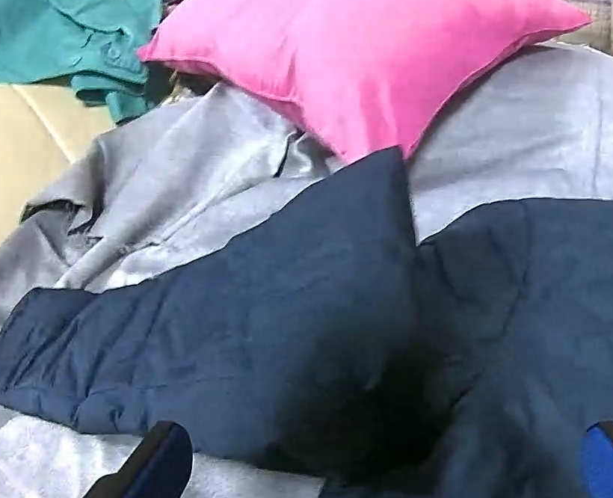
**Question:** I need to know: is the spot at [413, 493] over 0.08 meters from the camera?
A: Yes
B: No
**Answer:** A

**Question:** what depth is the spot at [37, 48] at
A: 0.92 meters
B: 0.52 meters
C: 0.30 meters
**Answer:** B

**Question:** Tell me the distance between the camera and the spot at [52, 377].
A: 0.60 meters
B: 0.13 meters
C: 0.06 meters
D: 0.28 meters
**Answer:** D

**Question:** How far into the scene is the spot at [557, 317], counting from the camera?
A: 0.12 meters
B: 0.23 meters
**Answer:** B

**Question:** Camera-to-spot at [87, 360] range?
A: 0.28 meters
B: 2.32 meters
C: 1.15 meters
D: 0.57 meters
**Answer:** A

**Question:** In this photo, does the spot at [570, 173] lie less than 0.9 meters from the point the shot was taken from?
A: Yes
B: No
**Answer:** A

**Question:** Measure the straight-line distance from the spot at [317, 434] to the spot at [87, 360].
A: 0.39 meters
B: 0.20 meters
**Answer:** B

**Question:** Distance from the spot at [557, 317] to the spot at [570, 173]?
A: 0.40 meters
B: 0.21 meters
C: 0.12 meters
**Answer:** B

